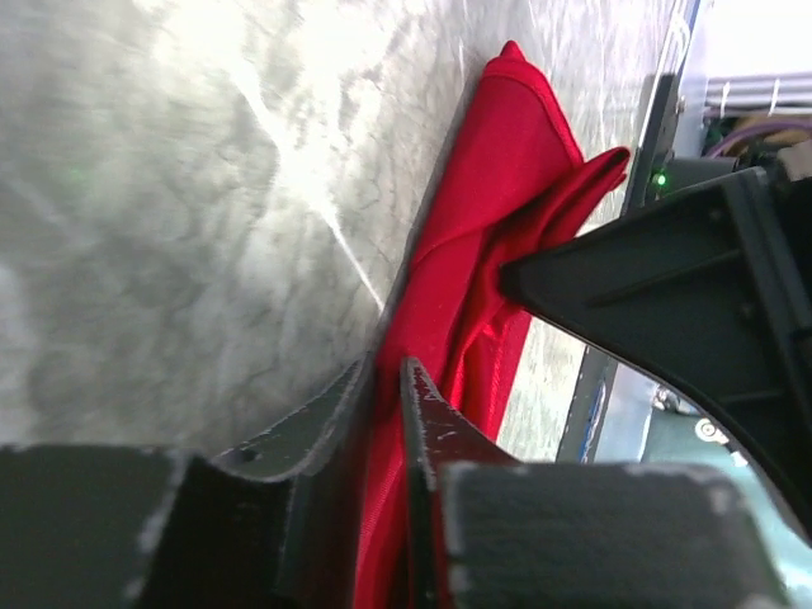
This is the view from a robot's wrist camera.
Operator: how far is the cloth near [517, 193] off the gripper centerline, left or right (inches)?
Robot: Right 1.8 in
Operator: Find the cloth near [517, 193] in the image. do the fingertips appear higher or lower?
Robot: Lower
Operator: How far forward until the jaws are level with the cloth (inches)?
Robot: 2.5 in
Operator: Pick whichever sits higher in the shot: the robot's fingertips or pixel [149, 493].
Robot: The robot's fingertips
